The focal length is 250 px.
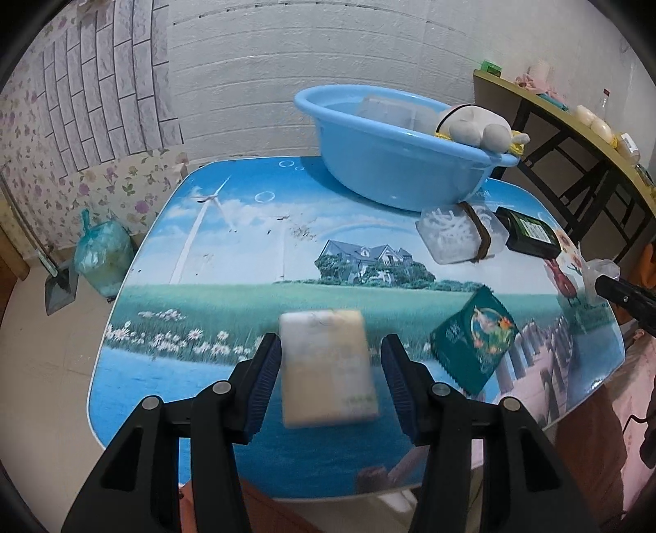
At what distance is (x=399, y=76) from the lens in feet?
1.751

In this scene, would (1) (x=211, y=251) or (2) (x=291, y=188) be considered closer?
(1) (x=211, y=251)

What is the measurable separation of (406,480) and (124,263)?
1.090 meters

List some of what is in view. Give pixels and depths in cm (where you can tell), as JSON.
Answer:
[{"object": "tied rubbish bag", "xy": [103, 254]}, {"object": "blue basin", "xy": [390, 172], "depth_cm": 19.9}, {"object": "cream packet", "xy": [328, 369], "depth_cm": 10.2}, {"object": "dustpan", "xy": [60, 287]}, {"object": "plush toy", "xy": [476, 123]}]

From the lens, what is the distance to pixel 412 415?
0.223ft

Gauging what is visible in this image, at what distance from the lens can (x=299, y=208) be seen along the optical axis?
239 mm

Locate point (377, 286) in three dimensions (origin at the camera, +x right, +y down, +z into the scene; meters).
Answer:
(0.035, 0.009, 0.183)

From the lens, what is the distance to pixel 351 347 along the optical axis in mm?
110

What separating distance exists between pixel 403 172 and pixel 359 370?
163 mm

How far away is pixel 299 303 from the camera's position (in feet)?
0.557

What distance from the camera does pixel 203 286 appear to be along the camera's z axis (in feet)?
0.568

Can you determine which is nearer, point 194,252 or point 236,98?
point 194,252

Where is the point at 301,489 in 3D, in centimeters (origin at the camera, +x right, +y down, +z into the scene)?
(-1.5, 11.2, 9.5)

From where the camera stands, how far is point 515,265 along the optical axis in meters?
0.212

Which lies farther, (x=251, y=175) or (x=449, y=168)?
(x=251, y=175)

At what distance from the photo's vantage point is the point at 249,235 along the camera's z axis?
0.211m

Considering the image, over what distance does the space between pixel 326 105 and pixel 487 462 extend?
13.97 inches

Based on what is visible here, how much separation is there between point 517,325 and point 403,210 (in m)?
0.159
